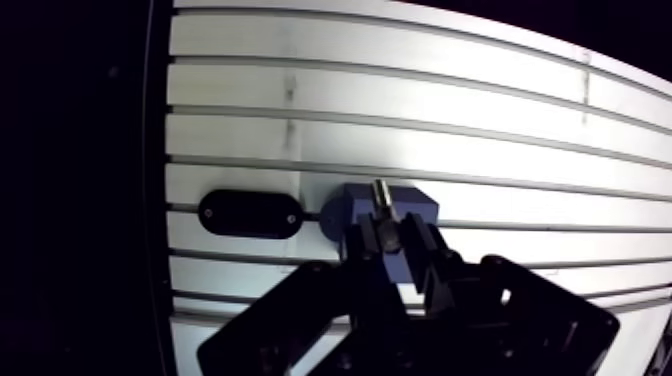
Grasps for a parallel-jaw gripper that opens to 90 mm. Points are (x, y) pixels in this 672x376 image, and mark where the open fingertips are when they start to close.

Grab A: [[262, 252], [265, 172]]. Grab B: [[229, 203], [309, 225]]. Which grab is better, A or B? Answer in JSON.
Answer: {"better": "A", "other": "finger_hits_object"}

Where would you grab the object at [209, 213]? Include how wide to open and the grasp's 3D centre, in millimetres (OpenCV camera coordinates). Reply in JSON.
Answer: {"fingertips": [[235, 179], [239, 243]], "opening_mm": 65, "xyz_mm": [-84, 20, 375]}

